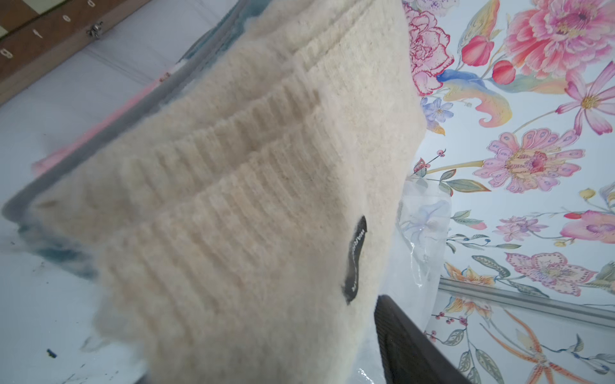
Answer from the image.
[INFO] jaw alignment to the checkered board at 50,33: left by 20.7 cm, then up by 11.4 cm
[INFO] estimated depth of the checkered board at 50,33: 17.5 cm
